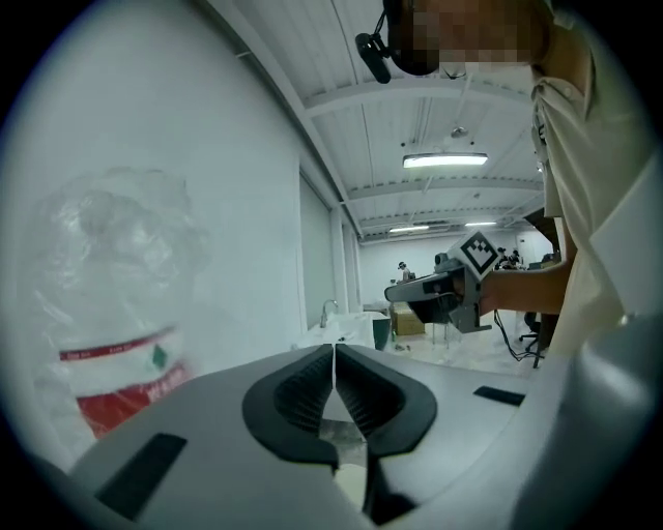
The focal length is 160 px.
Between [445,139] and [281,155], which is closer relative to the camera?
[281,155]

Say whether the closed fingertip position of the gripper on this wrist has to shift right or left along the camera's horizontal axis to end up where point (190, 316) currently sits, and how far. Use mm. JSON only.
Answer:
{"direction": "left", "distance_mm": 518}

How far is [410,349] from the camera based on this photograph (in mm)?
2519

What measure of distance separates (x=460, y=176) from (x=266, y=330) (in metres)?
4.31

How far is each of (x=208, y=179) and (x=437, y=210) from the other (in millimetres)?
5491

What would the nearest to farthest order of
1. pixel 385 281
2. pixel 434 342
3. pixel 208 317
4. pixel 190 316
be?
pixel 190 316, pixel 208 317, pixel 434 342, pixel 385 281

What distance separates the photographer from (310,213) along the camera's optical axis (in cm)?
243.1

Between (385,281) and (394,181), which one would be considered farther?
(385,281)

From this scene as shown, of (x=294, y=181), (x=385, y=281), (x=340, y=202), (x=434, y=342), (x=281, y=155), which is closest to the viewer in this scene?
(x=281, y=155)

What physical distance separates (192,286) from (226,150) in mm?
696

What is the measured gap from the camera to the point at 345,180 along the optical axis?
121.53 inches

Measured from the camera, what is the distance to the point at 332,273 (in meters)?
3.24

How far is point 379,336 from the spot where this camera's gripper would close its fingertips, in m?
2.39

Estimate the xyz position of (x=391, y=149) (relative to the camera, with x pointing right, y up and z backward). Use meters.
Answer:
(0.980, 1.871, -2.108)

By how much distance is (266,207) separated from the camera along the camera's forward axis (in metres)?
0.96

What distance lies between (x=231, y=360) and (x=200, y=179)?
802mm

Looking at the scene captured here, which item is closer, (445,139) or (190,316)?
(190,316)

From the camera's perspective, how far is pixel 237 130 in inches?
26.21

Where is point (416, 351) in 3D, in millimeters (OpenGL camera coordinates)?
(1575, -1619, -2410)

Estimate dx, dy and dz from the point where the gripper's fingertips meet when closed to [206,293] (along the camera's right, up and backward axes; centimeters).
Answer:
(-50.4, -6.6, -40.5)

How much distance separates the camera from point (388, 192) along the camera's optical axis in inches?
126.30

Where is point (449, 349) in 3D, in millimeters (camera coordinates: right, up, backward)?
(2167, -1583, -2226)

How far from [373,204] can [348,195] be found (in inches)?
35.69

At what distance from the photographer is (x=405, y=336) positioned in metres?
3.14

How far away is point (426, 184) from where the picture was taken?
2805 millimetres

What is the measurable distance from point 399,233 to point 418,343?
366.4 cm

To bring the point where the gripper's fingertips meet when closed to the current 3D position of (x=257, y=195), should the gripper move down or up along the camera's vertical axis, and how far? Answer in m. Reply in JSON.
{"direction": "up", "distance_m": 0.481}
